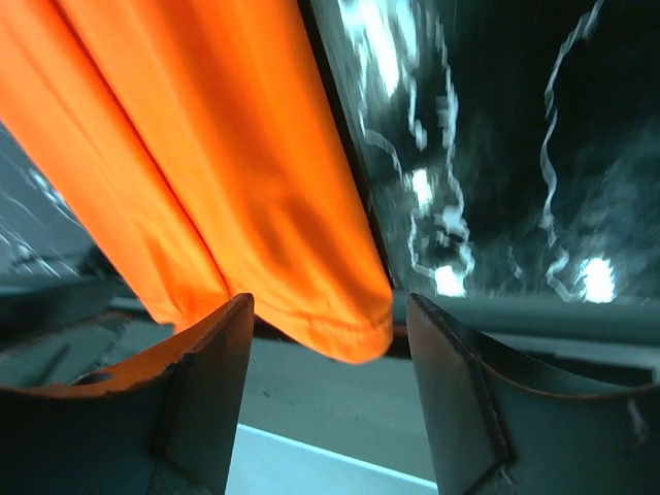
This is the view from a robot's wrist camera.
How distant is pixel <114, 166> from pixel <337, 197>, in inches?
about 4.4 in

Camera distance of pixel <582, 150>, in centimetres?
about 10.6 cm

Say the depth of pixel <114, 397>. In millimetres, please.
about 59 mm

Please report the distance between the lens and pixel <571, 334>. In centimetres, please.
about 15.7 cm

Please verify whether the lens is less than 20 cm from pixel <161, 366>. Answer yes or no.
yes

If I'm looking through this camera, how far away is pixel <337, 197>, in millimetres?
about 146 mm

